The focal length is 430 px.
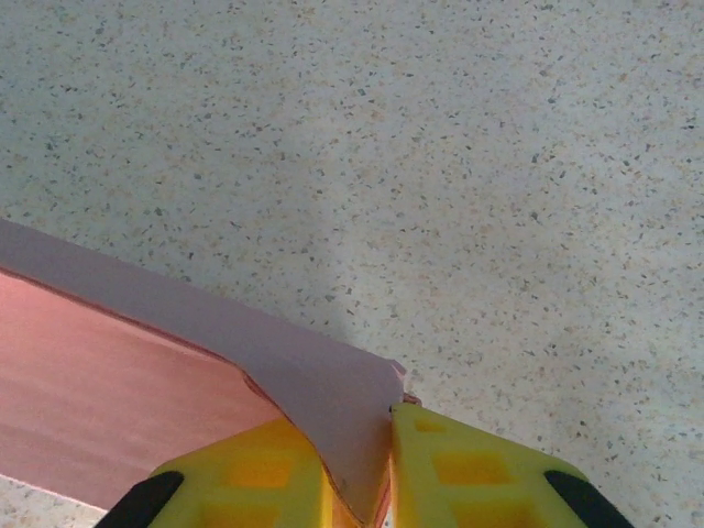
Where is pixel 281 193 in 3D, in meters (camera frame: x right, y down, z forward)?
(-0.037, -0.038, 0.220)

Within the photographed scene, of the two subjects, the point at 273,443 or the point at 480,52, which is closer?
the point at 273,443

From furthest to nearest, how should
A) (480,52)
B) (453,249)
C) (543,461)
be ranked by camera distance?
(480,52)
(453,249)
(543,461)

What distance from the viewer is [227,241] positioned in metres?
0.214

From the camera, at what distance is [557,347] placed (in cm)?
20.2

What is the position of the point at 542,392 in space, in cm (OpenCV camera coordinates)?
(8.7, 5.7, 19.7)

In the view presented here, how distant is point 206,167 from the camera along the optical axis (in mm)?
223

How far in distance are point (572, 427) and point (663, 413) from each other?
0.141ft

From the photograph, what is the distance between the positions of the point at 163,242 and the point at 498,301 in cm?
16.7

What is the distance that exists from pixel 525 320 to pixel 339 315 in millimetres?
89

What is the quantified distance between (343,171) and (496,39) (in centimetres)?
11.8

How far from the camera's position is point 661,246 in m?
0.213

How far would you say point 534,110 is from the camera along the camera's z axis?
230mm

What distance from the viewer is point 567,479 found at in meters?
0.061

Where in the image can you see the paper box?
(110,407)

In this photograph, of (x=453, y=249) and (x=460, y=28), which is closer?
(x=453, y=249)

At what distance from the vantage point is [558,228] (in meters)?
0.215

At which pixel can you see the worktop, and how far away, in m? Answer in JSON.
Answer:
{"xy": [496, 165], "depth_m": 0.223}

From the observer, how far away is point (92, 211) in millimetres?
217
